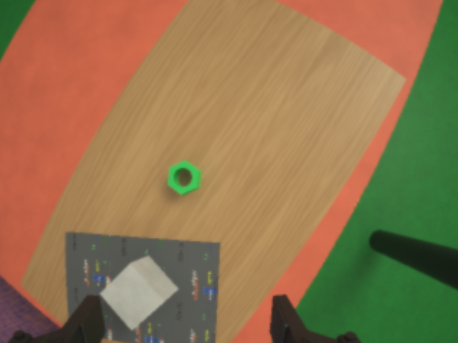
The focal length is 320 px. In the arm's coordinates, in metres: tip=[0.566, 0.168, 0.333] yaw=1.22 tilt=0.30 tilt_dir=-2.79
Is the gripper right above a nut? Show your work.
Nut: pixel (175, 174)
Spot straight below the gripper: (240, 243)
Error right in the image ≈ -0.082 m
Error up in the image ≈ 0.093 m
Image right, in the arm's axes = (cos(yaw), sin(yaw)) = (cos(1.22), sin(1.22)) = (0.344, 0.939)
Image up, in the arm's axes = (-sin(yaw), cos(yaw)) = (-0.939, 0.344)
Move = error right × image right + error up × image up = -0.082 × (0.344, 0.939) + 0.093 × (-0.939, 0.344) = (-0.116, -0.045) m
Goal = tip + move = (0.566, 0.168) + (-0.116, -0.045) = (0.450, 0.123) m
Length of the move = √((-0.116)² + (-0.045)²) = 0.124 m
Lined up (within 0.02 m)? 0.124 ≥ 0.02, so no
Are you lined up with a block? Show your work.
Block: pixel (138, 292)
Spot straight below the gripper: (240, 243)
Error right in the image ≈ -0.116 m
Error up in the image ≈ -0.051 m
Image right, in the arm's axes = (cos(yaw), sin(yaw)) = (cos(1.22), sin(1.22)) = (0.344, 0.939)
Image up, in the arm's axes = (-sin(yaw), cos(yaw)) = (-0.939, 0.344)
Move = error right × image right + error up × image up = -0.116 × (0.344, 0.939) + (-0.051) × (-0.939, 0.344) = (0.008, -0.126) m
Goal = tip + move = (0.566, 0.168) + (0.008, -0.126) = (0.574, 0.042) m
Length of the move = √(0.008² + (-0.126)²) = 0.126 m
Lined up (within 0.02 m)? 0.126 ≥ 0.02, so no
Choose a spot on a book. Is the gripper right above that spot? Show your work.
Book: pixel (178, 263)
Spot straight below the gripper: (240, 243)
Error right in the image ≈ -0.082 m
Error up in the image ≈ -0.026 m
Image right, in the arm's axes = (cos(yaw), sin(yaw)) = (cos(1.22), sin(1.22)) = (0.344, 0.939)
Image up, in the arm's axes = (-sin(yaw), cos(yaw)) = (-0.939, 0.344)
Move = error right × image right + error up × image up = -0.082 × (0.344, 0.939) + (-0.026) × (-0.939, 0.344) = (-0.004, -0.086) m
Goal = tip + move = (0.566, 0.168) + (-0.004, -0.086) = (0.562, 0.082) m
Length of the move = √((-0.004)² + (-0.086)²) = 0.086 m
Lined up (within 0.02 m)? 0.086 ≥ 0.02, so no
